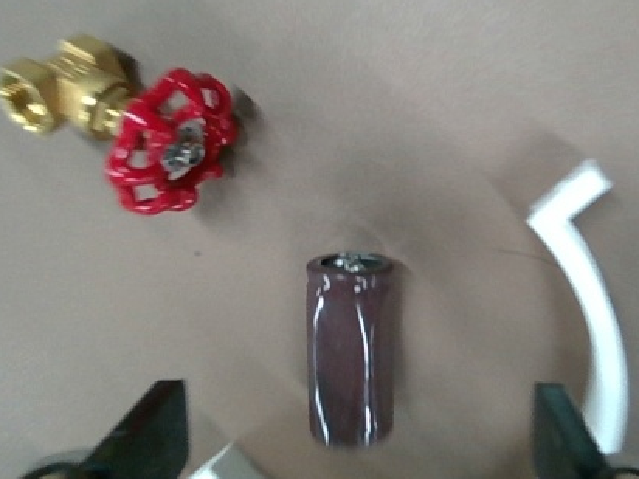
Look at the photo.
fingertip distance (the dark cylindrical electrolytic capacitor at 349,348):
3.8 cm
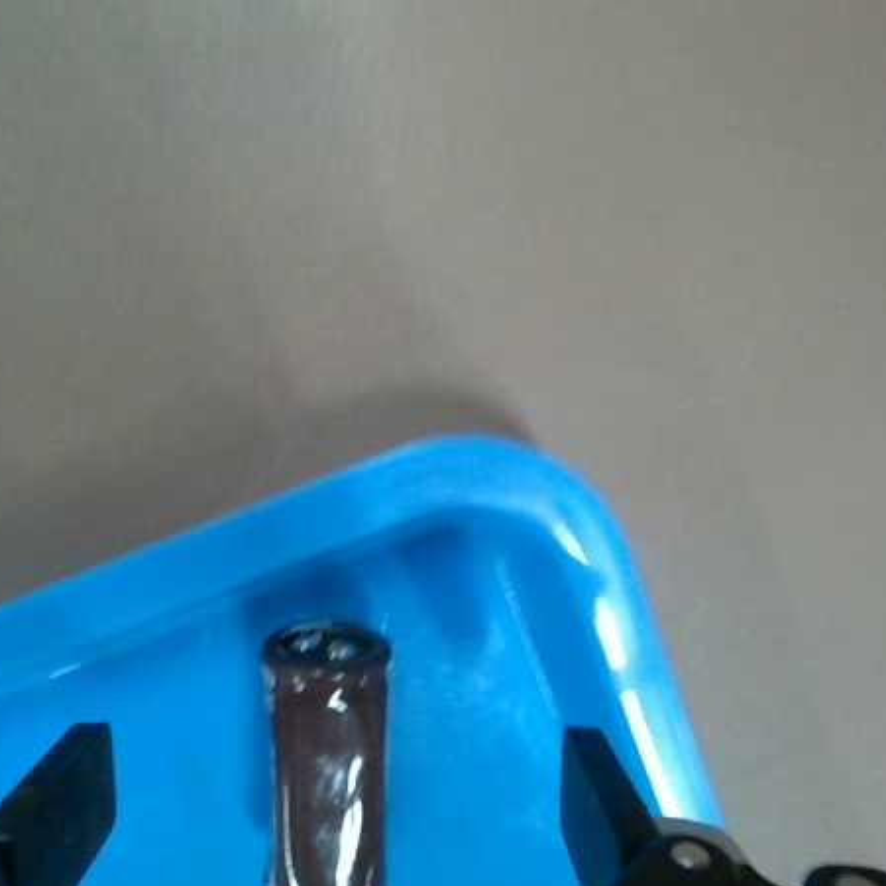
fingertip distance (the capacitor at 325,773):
0.5 cm
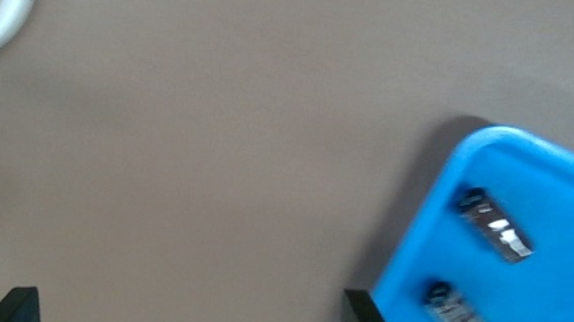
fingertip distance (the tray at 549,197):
38.5 cm
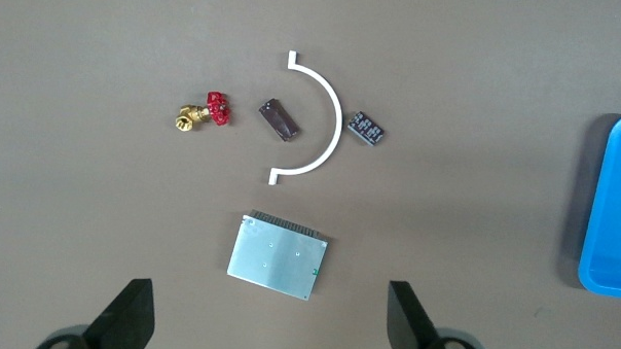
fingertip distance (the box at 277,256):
43.8 cm
